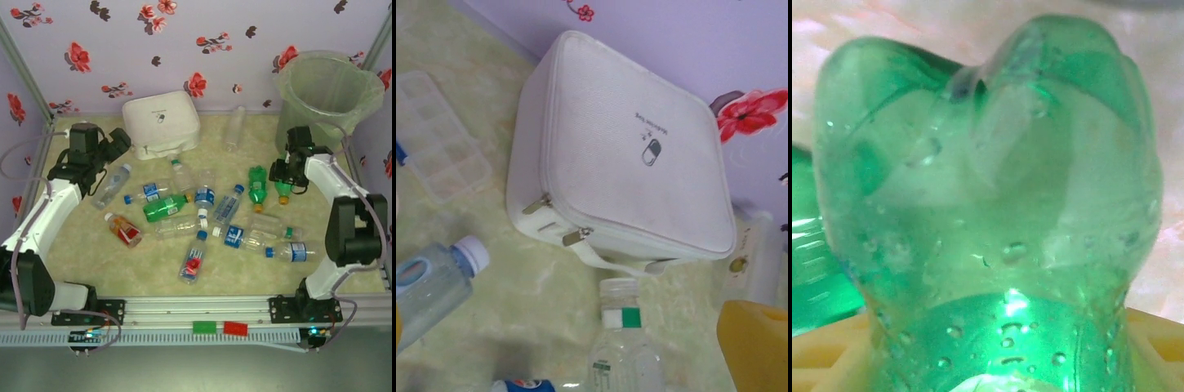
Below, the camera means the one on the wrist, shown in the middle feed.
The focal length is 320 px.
To fit around the white zipped case seen at x=620, y=155, the fingers should spread 0.281 m.
The camera is separated from the white zipped case seen at x=620, y=155 by 0.317 m.
